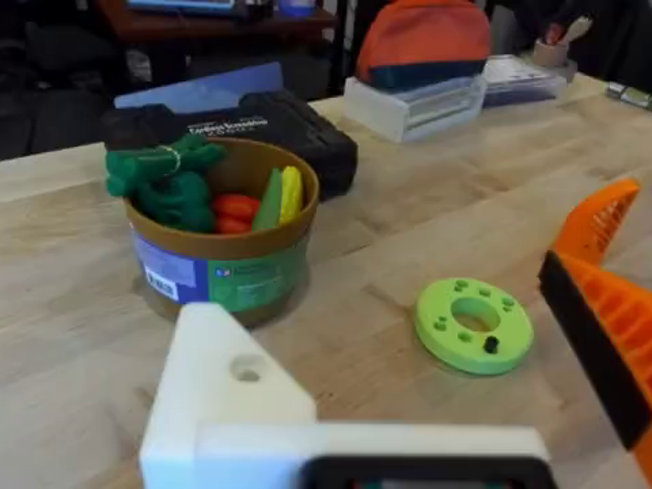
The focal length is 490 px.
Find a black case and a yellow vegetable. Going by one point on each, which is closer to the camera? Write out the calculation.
Black case: pixel (272, 120), depth ≈ 53.7 cm
Yellow vegetable: pixel (291, 177), depth ≈ 38.1 cm
Depths: 38.1 < 53.7
Answer: yellow vegetable
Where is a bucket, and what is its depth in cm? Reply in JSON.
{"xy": [237, 270], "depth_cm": 32.7}
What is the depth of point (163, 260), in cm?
32.8
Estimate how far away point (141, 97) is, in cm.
145.2
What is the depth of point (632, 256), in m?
0.494
